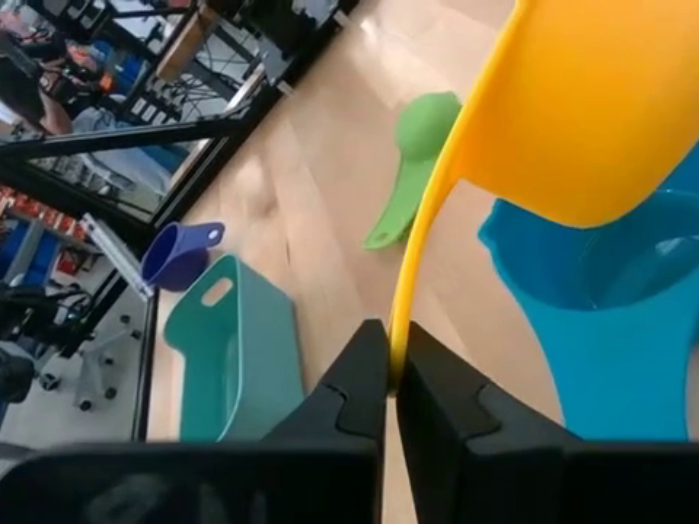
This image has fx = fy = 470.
Find the depth of the light blue cup at (644, 304). approximately 13.5 centimeters
Estimate depth: the surface at (631, 325). approximately 13.5 centimeters
Which is farther from the spot the photo was taken from, the surface at (578, 419) or the surface at (258, 115)? the surface at (258, 115)
The surface at (596, 409) further away than the surface at (657, 476)? Answer yes or no. yes
how far away is the surface at (38, 153) from the camera in this shot approximately 58.1 centimeters
Please determine how far apart the surface at (578, 419) and the surface at (118, 256) are. approximately 63.2 centimeters
How far away from the viewer does the surface at (118, 256) sit? approximately 64.0 centimeters
